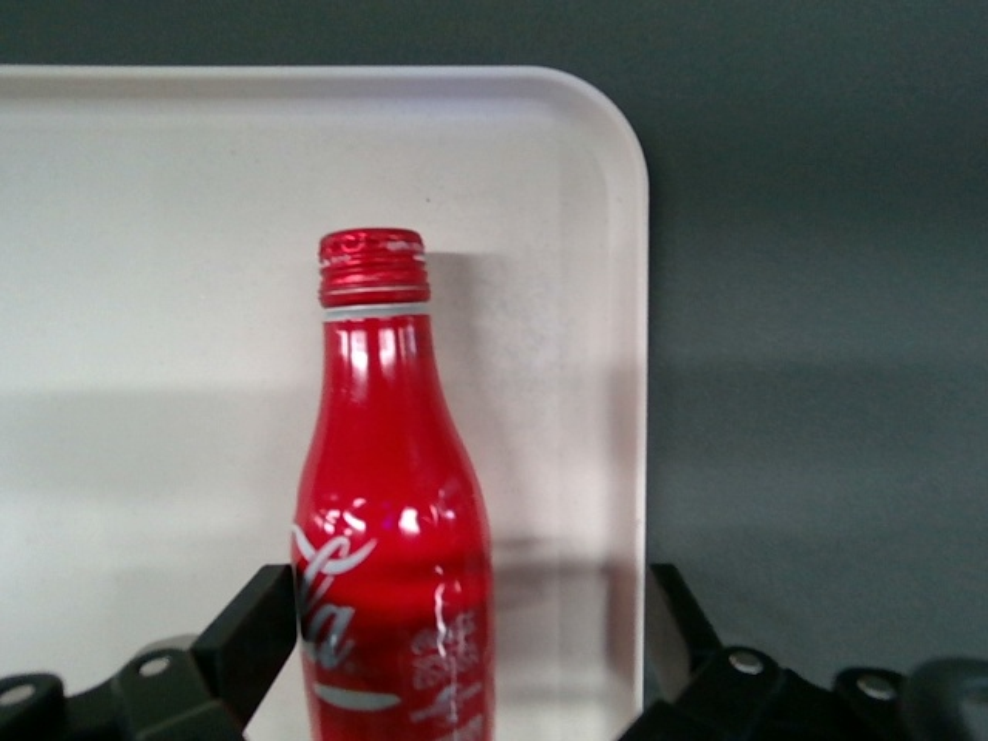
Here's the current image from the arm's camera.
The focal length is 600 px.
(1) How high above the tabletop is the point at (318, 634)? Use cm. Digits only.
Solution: 5.4
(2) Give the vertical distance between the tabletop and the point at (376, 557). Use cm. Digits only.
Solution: 5.8
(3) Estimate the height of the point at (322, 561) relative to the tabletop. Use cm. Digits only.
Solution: 5.5
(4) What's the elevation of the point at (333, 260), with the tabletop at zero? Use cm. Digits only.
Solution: 4.2
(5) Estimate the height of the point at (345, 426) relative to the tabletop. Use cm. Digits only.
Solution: 4.7
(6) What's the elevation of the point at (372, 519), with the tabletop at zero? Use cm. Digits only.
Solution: 5.6
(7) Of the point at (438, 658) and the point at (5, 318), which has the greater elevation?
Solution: point at (438, 658)
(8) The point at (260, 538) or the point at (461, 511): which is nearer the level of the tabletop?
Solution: point at (260, 538)
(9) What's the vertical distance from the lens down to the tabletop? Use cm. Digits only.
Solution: 19.1
